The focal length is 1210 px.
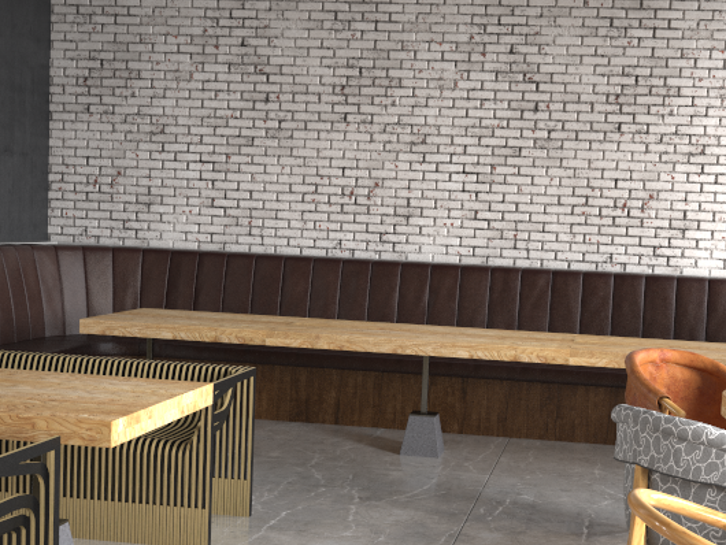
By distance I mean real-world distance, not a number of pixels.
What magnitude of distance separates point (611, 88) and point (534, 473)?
325 centimetres

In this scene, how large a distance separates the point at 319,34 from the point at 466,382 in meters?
2.97

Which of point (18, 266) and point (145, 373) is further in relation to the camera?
point (18, 266)

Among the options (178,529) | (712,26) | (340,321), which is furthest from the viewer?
(712,26)

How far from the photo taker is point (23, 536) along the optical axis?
393 cm

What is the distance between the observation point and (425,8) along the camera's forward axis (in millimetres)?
9186

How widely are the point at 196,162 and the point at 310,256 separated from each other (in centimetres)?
132

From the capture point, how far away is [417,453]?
24.4 feet

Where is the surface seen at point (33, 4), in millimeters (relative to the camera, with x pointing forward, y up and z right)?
(9530, 2023, -2489)

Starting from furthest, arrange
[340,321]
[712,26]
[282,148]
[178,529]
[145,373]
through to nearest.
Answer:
1. [282,148]
2. [712,26]
3. [340,321]
4. [145,373]
5. [178,529]

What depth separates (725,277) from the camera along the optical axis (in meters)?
8.52

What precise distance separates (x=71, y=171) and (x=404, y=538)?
5375 millimetres

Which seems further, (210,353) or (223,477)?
(210,353)

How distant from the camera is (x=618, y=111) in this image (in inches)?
351

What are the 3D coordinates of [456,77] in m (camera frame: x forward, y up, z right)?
(9.16, 1.46, 0.71)

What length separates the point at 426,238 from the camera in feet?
30.3

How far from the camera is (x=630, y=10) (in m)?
8.87

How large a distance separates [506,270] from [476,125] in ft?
3.92

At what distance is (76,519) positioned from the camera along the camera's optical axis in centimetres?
535

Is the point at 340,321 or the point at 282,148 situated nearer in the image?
the point at 340,321

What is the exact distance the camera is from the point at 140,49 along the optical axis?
967 cm

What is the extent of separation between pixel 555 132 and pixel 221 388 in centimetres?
450

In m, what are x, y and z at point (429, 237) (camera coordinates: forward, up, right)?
(9.24, 0.26, 0.51)
